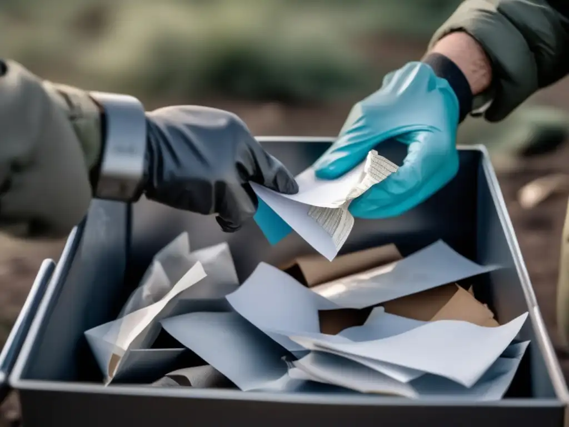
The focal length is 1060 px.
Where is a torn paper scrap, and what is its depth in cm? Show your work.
Position in the image: (434, 348)
Opposite edges: (293, 339), (510, 343)
Apparent size = sqrt((510 - 293)^2 + (343 - 339)^2) = 217 px
Actual size: about 19.7 cm
Distance = focal length * actual size / apparent size = 1060 * 19.7 / 217 = 96.2 cm
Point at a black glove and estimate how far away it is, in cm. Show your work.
Position in the image: (209, 163)
Opposite edges: (147, 136), (294, 193)
Apparent size = sqrt((294 - 147)^2 + (193 - 136)^2) = 158 px
Actual size: about 14.9 cm
Distance = focal length * actual size / apparent size = 1060 * 14.9 / 158 = 100.0 cm
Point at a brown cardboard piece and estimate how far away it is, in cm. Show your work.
Position in the image: (418, 309)
Opposite edges: (320, 317), (484, 304)
Apparent size = sqrt((484 - 320)^2 + (317 - 304)^2) = 165 px
Actual size: about 17.4 cm
Distance = focal length * actual size / apparent size = 1060 * 17.4 / 165 = 111.8 cm
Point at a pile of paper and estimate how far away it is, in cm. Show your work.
Position in the image: (297, 323)
Opposite edges: (89, 330), (525, 344)
Apparent size = sqrt((525 - 89)^2 + (344 - 330)^2) = 436 px
Actual size: about 43.6 cm
Distance = focal length * actual size / apparent size = 1060 * 43.6 / 436 = 106.0 cm
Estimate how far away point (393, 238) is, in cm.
125.9
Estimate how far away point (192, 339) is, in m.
1.04
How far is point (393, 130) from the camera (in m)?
1.22
